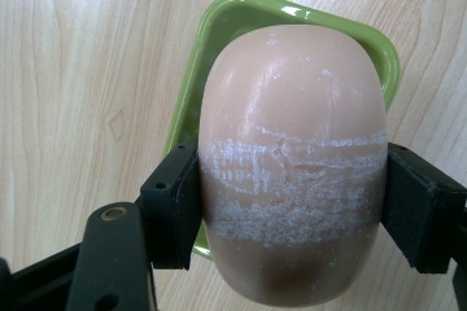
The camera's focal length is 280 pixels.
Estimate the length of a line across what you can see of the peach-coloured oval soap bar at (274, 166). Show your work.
Actual span: about 4.8 cm
Edge pixels: (200, 166), (384, 166)
Span in the image = 384 - 200 = 184 px
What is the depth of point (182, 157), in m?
0.081
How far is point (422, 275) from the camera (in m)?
0.159
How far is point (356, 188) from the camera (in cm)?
6.9
